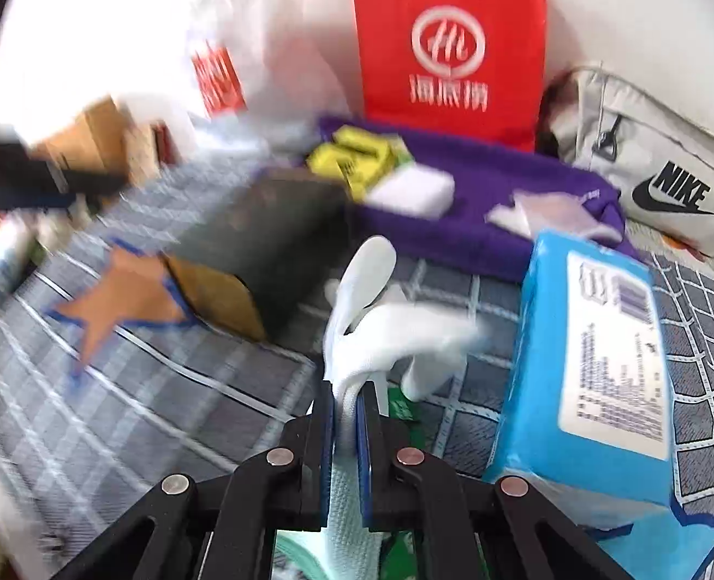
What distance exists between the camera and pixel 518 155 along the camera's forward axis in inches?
13.60

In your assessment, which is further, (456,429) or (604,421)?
(456,429)

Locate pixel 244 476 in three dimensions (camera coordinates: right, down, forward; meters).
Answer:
(-0.026, 0.043, 0.066)

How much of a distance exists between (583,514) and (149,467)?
219 mm

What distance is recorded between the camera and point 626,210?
309 millimetres

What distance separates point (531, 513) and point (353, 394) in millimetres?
72

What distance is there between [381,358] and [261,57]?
367 millimetres

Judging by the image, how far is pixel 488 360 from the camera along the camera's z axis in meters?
0.190

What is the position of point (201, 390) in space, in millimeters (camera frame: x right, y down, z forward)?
(-94, 60, 181)

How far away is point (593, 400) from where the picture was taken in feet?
0.348

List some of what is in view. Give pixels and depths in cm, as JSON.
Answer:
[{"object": "dark green box", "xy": [266, 240], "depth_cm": 18.2}, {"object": "white knit glove", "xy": [381, 327], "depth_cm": 12.4}]

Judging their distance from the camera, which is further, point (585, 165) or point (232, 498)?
point (585, 165)

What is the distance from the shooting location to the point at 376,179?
29.6 cm

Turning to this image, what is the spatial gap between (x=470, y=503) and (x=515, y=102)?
0.402 m

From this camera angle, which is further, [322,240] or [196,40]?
[196,40]

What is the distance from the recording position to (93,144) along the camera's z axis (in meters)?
0.618

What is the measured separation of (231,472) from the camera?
0.145 m

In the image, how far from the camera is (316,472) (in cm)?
7.3
